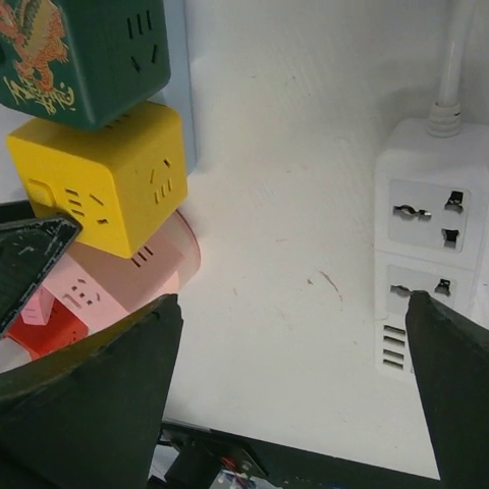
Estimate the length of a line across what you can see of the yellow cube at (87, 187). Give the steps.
Actual size ≈ 7.9 cm
Edges: (29, 196), (186, 172)
Size in the image = √((186 − 29)² + (196 − 172)²) = 159 px
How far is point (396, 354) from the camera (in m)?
0.260
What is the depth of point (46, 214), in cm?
22.8
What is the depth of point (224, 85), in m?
0.236
